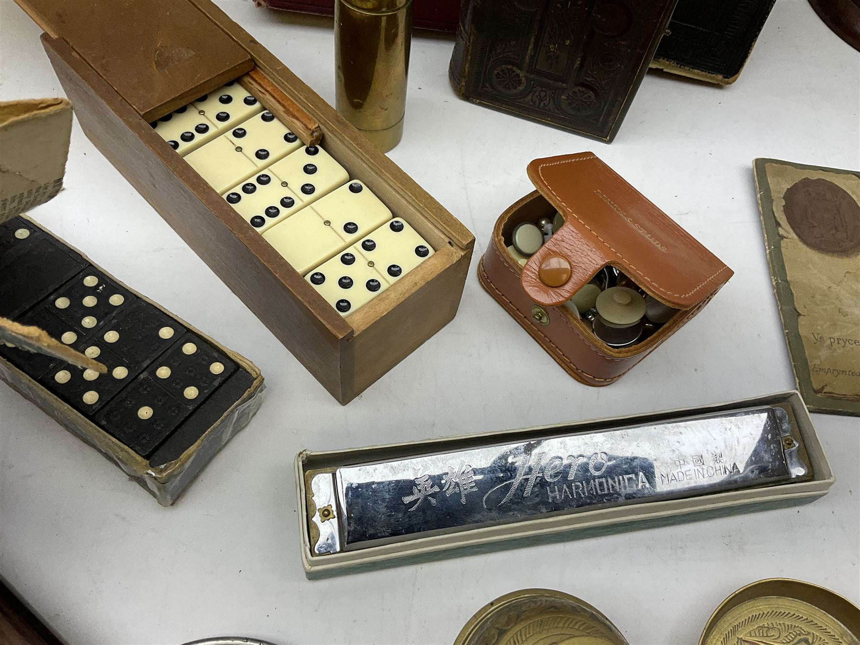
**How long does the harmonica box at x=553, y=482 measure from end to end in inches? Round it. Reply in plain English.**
The span of the harmonica box at x=553, y=482 along its longest direction is 7 in.

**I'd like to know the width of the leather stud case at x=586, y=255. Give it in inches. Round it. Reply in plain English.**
The physical width of the leather stud case at x=586, y=255 comes out to 3 in.

